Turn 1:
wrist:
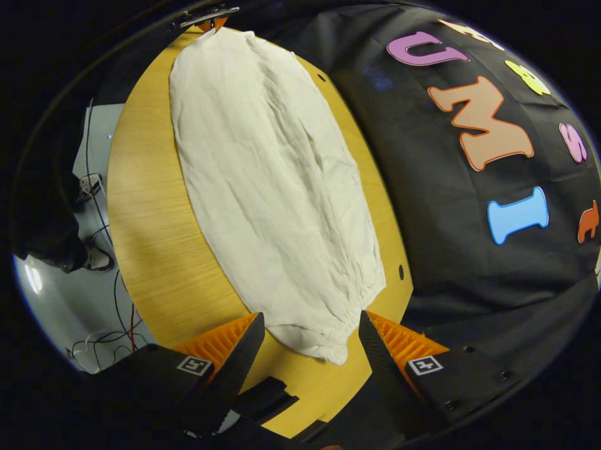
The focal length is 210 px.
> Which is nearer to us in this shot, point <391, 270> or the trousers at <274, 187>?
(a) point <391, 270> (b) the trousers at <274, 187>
(b) the trousers at <274, 187>
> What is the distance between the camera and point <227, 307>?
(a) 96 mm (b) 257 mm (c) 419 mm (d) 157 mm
(d) 157 mm
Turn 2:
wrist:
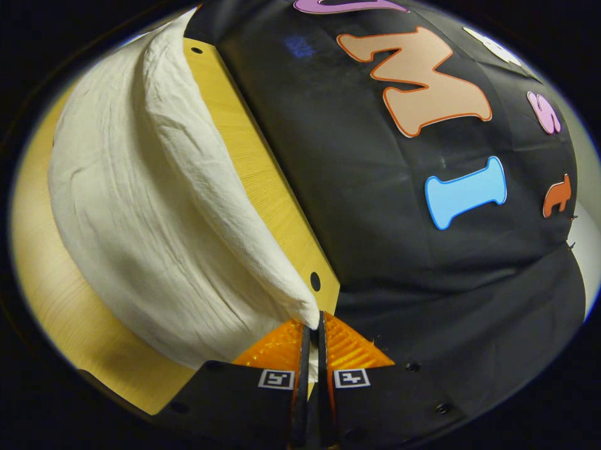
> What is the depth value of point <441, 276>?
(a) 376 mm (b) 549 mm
(b) 549 mm
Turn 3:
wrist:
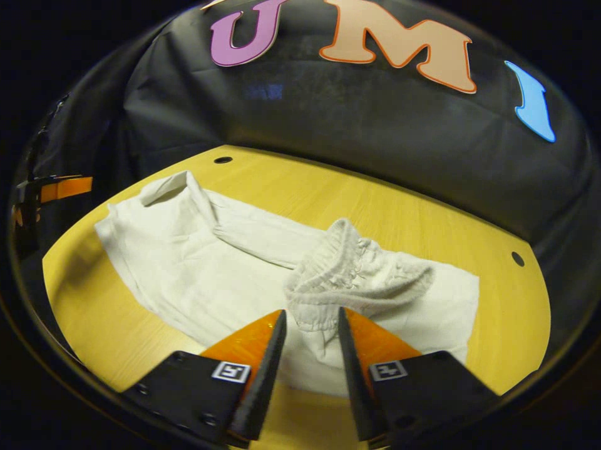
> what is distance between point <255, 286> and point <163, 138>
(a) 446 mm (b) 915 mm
(b) 915 mm
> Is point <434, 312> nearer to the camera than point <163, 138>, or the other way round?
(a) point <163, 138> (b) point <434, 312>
(b) point <434, 312>
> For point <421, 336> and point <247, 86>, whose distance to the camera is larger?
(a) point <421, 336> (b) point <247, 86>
(b) point <247, 86>
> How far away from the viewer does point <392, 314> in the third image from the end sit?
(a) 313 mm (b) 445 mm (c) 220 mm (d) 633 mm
(b) 445 mm
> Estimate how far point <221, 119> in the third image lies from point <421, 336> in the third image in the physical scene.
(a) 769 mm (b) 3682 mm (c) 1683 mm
(a) 769 mm
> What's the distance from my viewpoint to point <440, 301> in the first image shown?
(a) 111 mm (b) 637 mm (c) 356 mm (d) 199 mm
(b) 637 mm
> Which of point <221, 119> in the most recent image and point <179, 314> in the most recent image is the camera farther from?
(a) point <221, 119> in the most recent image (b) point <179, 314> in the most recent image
(a) point <221, 119> in the most recent image
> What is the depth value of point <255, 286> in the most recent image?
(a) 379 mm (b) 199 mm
(b) 199 mm
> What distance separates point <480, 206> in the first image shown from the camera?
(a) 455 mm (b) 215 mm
(a) 455 mm
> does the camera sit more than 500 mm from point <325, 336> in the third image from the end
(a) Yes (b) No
(b) No
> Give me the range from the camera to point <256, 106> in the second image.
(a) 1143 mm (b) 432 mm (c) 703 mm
(b) 432 mm
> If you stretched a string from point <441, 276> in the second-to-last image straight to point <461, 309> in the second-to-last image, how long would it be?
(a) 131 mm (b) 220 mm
(b) 220 mm
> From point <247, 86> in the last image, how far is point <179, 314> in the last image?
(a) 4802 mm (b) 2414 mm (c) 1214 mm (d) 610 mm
(d) 610 mm
